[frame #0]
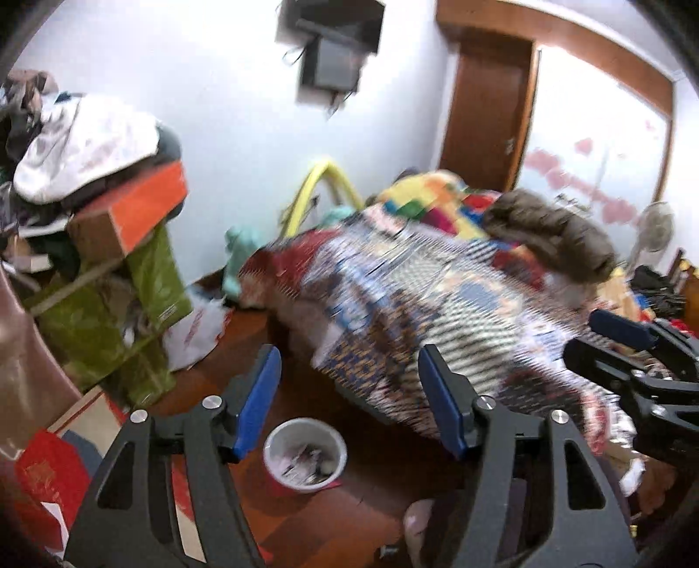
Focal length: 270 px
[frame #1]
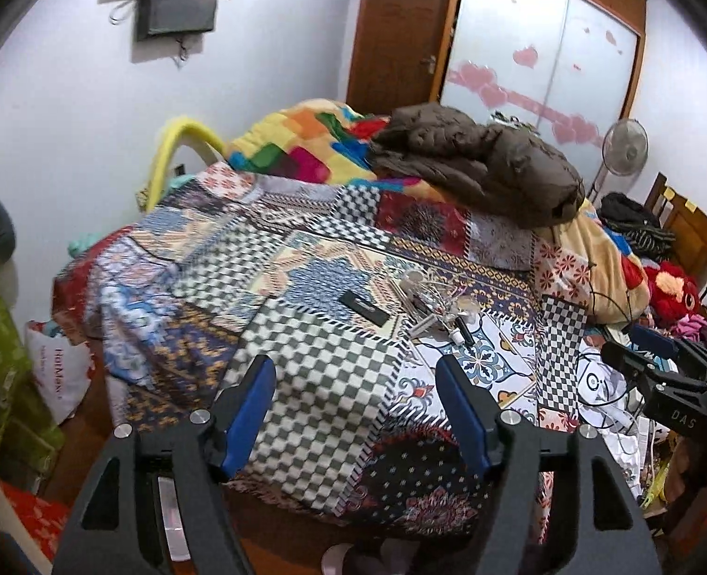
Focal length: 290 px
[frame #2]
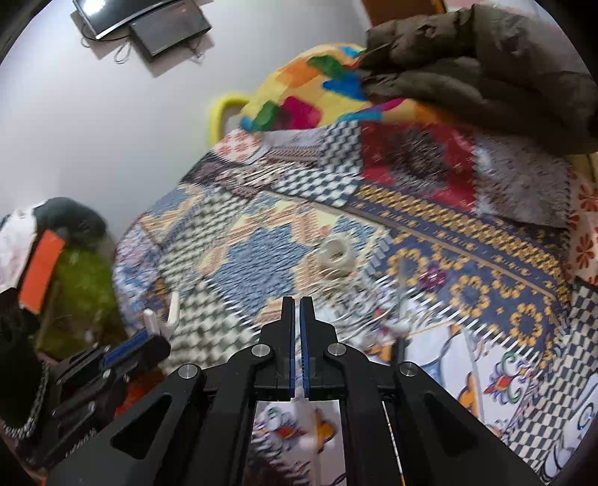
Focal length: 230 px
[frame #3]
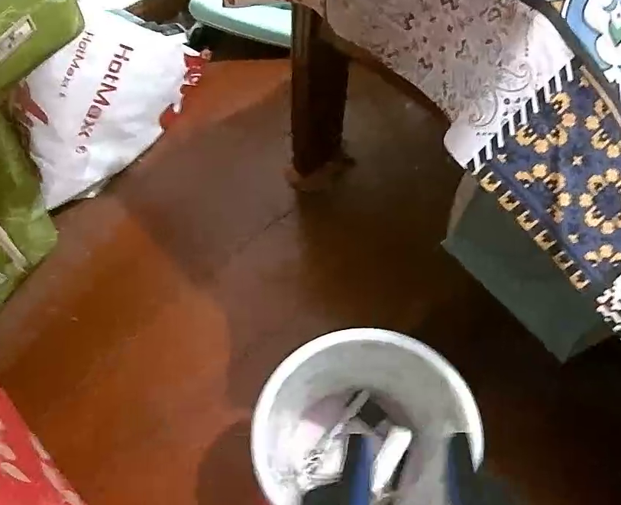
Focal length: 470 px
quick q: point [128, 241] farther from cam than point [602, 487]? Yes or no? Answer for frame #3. yes
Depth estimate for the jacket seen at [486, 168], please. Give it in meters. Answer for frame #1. around 0.516m
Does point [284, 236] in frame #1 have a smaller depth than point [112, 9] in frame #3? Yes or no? yes
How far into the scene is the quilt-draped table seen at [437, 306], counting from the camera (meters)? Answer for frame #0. around 0.572m
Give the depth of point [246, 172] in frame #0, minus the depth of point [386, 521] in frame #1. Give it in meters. 0.838m
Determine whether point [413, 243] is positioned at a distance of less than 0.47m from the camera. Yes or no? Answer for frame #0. no
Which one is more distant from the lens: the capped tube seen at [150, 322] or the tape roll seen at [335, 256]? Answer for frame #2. the tape roll
